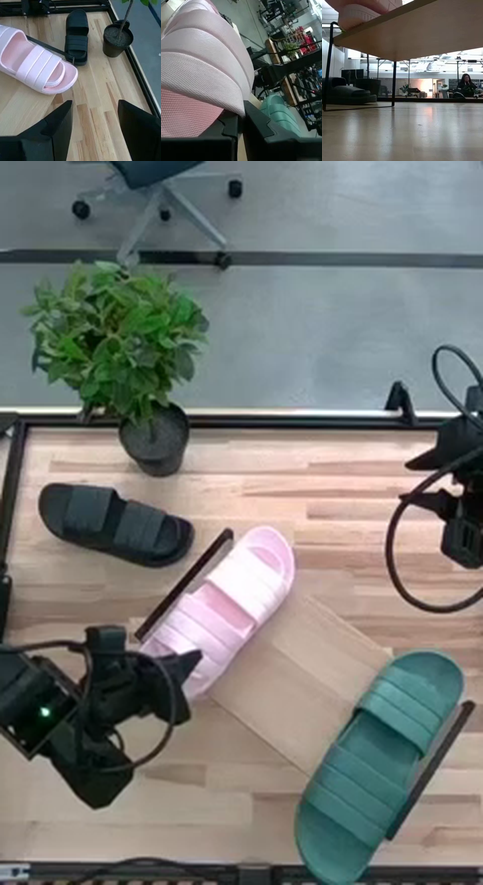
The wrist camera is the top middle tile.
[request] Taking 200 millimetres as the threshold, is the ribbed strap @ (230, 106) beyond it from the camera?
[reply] No.
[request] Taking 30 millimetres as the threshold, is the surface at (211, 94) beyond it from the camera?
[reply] Yes.
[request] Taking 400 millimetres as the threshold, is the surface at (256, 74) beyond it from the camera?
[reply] Yes.
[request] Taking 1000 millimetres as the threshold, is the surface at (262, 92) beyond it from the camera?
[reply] No.
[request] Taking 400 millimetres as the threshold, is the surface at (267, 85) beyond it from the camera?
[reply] Yes.
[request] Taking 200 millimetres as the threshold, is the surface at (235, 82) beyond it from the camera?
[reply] No.
